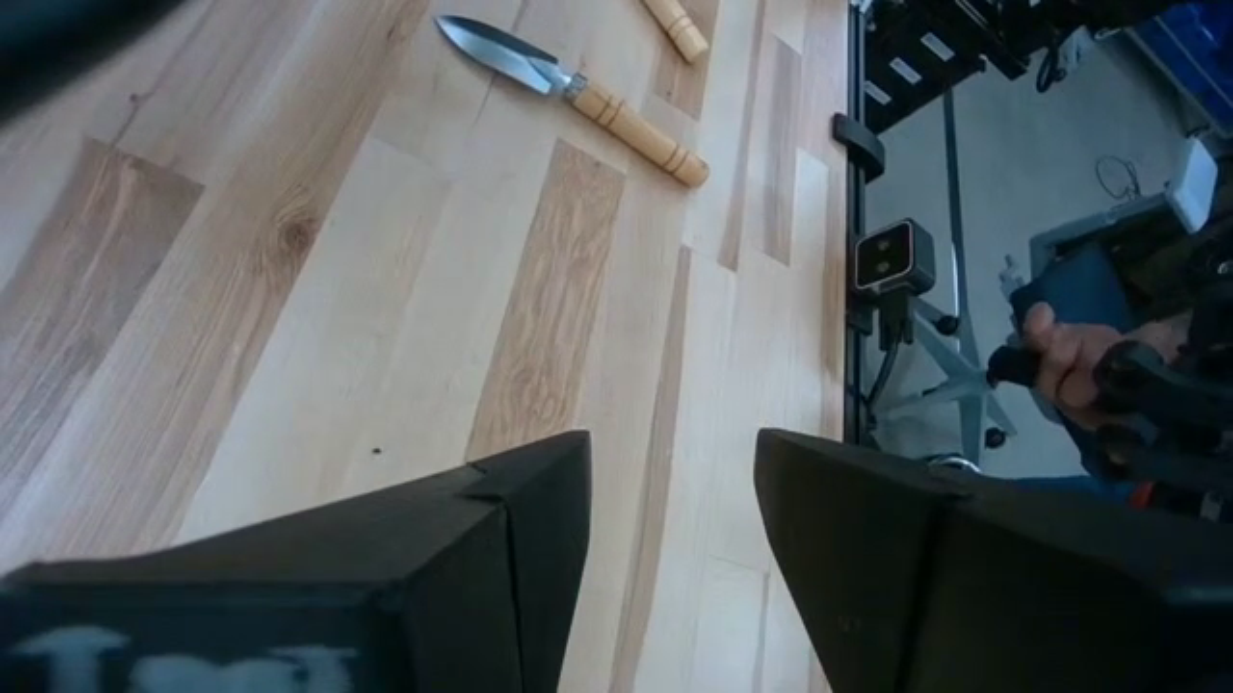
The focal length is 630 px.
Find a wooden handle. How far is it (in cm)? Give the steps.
Pixel: (598, 104)
Endpoints: (581, 91), (704, 178)
Size in the image = √((704 - 581)² + (178 - 91)²) = 151 px
True size ≈ 9.1 cm
Distance = focal length × true size / size in the image = 630 × 9.1 / 151 = 38.0 cm
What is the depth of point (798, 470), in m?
0.09
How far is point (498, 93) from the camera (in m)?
0.34
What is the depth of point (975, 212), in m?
2.32
